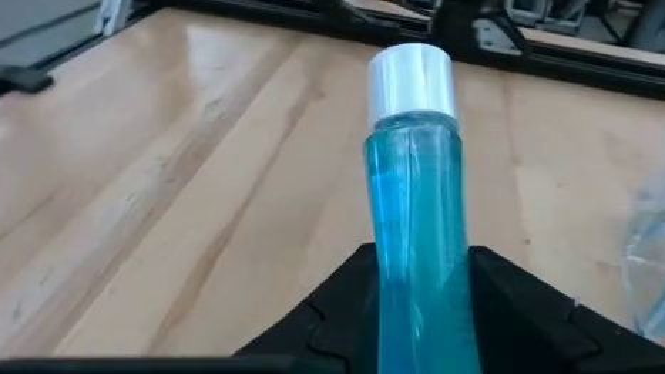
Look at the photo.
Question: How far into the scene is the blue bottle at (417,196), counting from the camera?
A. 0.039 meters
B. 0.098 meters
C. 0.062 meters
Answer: B

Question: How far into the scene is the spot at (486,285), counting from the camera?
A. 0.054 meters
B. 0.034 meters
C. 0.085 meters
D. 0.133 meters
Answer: C

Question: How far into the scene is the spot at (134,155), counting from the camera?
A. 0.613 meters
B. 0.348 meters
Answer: B

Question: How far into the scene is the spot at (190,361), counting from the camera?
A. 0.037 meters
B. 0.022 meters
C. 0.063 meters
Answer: A

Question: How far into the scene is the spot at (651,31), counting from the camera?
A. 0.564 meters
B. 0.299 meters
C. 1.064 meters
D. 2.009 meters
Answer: D

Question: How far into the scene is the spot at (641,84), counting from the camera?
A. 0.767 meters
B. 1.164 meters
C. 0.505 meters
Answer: C

